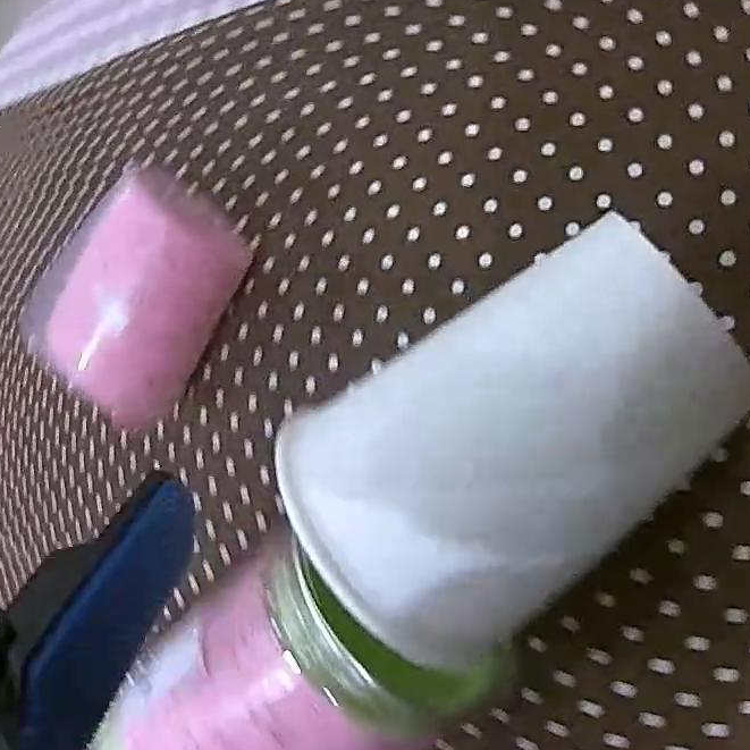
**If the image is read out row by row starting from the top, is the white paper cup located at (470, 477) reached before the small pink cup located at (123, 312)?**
No

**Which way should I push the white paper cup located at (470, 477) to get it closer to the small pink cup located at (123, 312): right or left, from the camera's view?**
Left

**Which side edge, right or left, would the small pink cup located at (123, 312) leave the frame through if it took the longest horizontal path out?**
Right

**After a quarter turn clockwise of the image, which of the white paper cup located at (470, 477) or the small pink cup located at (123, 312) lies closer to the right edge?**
The small pink cup

